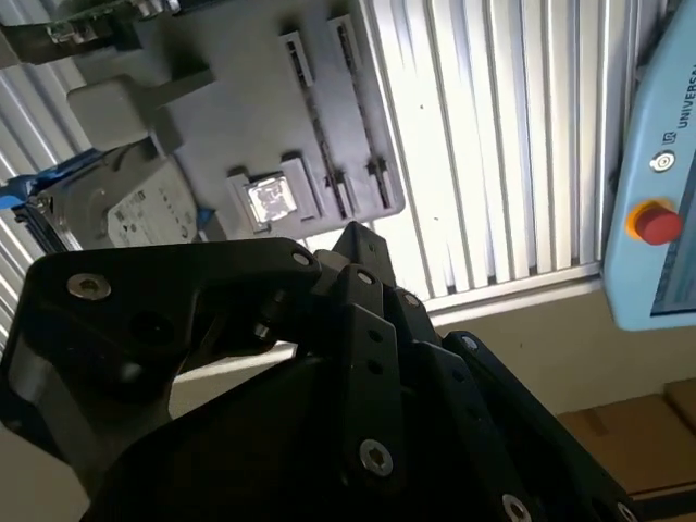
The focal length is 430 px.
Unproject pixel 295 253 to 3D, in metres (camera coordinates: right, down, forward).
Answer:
(-0.014, -0.002, 0.114)

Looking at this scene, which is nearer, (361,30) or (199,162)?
(361,30)

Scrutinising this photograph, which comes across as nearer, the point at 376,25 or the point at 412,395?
the point at 412,395

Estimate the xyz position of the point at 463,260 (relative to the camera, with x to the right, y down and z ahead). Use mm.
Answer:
(110, 0, 405)

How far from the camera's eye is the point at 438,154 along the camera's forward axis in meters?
0.353

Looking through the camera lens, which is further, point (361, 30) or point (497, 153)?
point (497, 153)

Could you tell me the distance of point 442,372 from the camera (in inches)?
3.49

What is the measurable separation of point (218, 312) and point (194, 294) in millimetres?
14

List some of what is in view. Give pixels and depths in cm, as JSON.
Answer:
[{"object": "red button", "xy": [654, 224], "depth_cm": 33.0}]

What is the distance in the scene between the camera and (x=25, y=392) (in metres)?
0.070

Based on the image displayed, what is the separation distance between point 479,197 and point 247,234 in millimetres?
205

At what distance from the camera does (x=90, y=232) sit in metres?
0.237

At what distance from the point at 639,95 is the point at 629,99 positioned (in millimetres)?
28

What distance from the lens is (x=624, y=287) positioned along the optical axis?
38.1cm

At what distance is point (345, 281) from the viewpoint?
115 millimetres

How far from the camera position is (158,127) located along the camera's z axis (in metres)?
0.308

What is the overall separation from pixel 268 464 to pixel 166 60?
32.7 centimetres

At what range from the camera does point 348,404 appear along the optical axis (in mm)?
70
